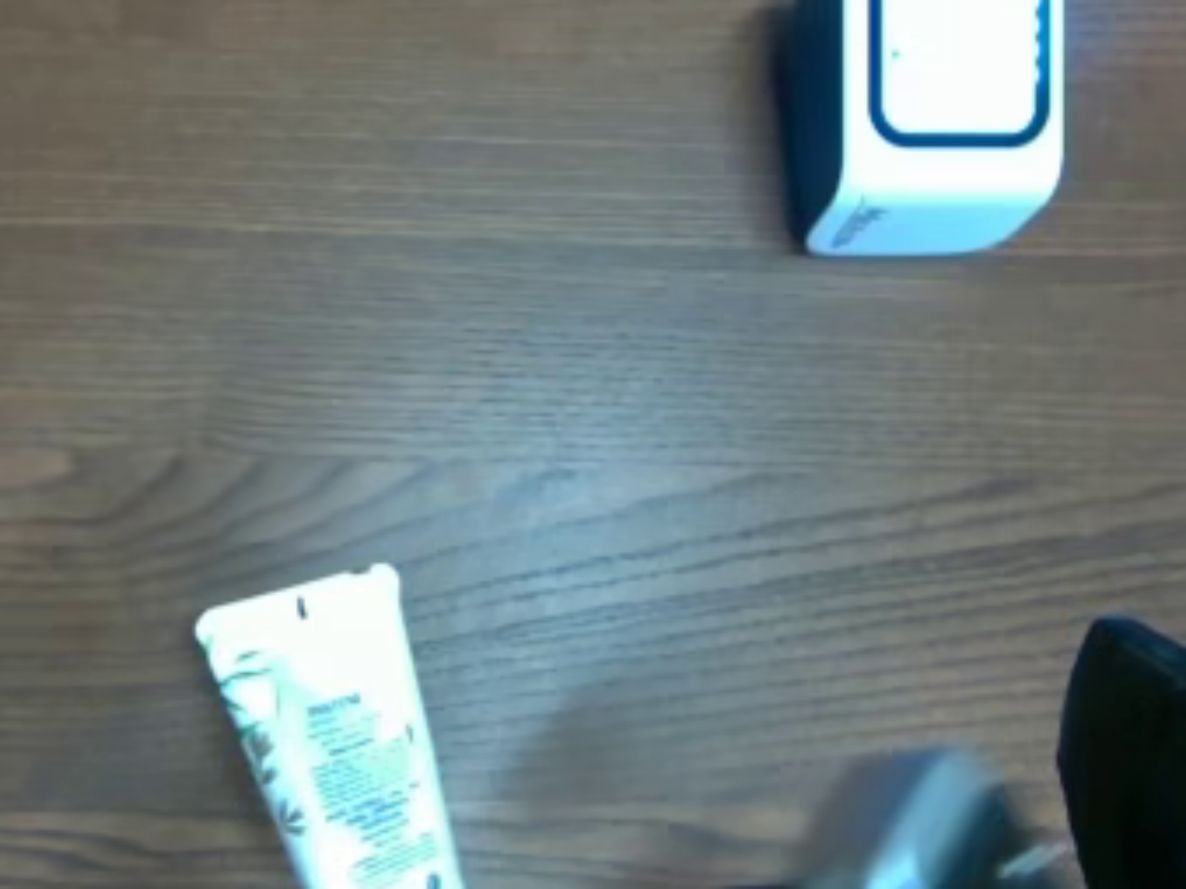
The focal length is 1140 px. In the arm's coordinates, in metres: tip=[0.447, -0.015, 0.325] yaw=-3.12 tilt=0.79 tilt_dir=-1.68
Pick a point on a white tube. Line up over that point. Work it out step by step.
White tube: pixel (309, 649)
Going straight down, the gripper lands at: (333, 668)
Error right in the image ≈ -0.008 m
Error up in the image ≈ 0.006 m
Image right, in the arm's axes = (cos(yaw), sin(yaw)) = (cos(-3.12), sin(-3.12)) = (-1.000, -0.022)
Image up, in the arm's axes = (-sin(yaw), cos(yaw)) = (0.022, -1.000)
Move = error right × image right + error up × image up = -0.008 × (-1.000, -0.022) + 0.006 × (0.022, -1.000) = (0.008, -0.006) m
Target = tip + move = (0.447, -0.015) + (0.008, -0.006) = (0.455, -0.021) m
Length of the move = √(0.008² + (-0.006)²) = 0.010 m
Lined up to begin with (within 0.02 m)? 0.010 < 0.02, so yes
